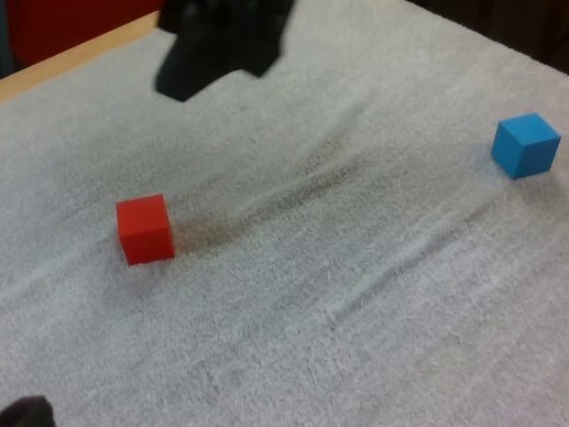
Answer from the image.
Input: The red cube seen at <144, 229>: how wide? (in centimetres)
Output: Roughly 4.1 centimetres.
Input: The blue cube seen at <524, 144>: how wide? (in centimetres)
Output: Roughly 6.1 centimetres.
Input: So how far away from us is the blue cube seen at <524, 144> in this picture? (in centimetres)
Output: 58.2 centimetres or so.
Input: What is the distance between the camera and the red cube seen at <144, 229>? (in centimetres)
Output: Estimated at 51.0 centimetres.
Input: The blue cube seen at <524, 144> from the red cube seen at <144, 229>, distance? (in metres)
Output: I get 0.330 metres.
